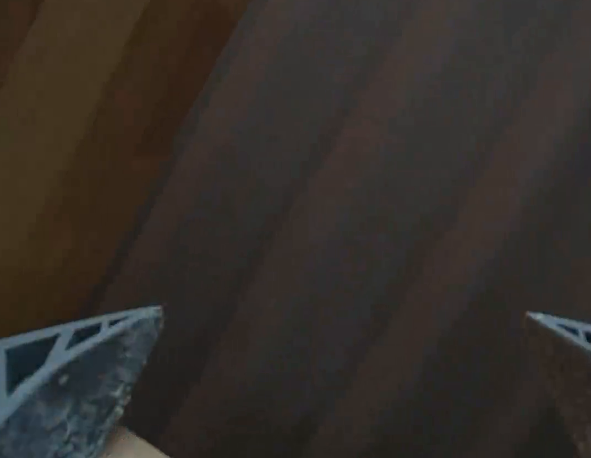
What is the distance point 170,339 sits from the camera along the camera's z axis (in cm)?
94.1

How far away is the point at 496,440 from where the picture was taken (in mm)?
867

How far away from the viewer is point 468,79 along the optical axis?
2.655 ft

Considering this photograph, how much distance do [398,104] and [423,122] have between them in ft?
0.165

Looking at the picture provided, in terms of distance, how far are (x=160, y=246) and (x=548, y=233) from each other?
638 millimetres

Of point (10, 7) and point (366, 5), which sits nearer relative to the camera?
point (10, 7)

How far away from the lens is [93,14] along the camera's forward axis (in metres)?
0.242

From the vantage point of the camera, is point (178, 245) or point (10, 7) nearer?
point (10, 7)

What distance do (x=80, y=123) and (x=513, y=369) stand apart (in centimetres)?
78.3

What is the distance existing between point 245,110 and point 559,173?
1.695 feet

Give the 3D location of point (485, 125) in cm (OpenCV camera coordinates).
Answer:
(29.8, -16.0, 81.3)

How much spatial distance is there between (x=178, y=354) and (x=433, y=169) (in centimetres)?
53.1

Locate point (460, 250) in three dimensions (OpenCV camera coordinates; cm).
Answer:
(26.1, 3.9, 84.1)

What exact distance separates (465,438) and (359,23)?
0.704 meters

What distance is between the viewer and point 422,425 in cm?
88.6

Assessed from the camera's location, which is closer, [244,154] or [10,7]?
[10,7]

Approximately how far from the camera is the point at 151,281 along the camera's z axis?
0.934m

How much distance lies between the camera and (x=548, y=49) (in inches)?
30.81

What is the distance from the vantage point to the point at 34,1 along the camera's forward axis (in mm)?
205

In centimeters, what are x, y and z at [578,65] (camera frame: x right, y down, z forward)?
(44.6, -25.3, 77.8)

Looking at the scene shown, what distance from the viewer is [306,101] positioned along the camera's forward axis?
85.4 centimetres
